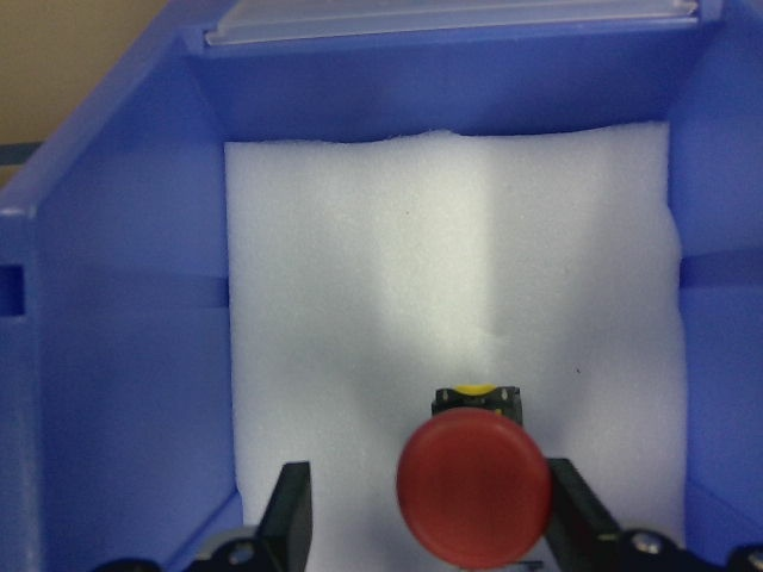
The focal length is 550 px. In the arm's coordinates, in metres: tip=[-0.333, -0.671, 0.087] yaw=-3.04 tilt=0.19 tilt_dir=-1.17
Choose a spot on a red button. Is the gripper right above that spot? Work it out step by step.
Red button: at (472, 473)
Spot straight below the gripper: (425, 489)
Error right in the image ≈ 0.012 m
Error up in the image ≈ 0.009 m
Image right, in the arm's axes = (cos(yaw), sin(yaw)) = (cos(-3.04), sin(-3.04)) = (-0.995, -0.101)
Image up, in the arm's axes = (-sin(yaw), cos(yaw)) = (0.101, -0.995)
Move = error right * image right + error up * image up = 0.012 * (-0.995, -0.101) + 0.009 * (0.101, -0.995) = (-0.011, -0.010) m
Target = tip + move = (-0.333, -0.671) + (-0.011, -0.010) = (-0.344, -0.681) m
Length of the move = sqrt((-0.011)^2 + (-0.010)^2) = 0.015 m
Lined up (within 0.02 m)? 0.015 < 0.02, so yes
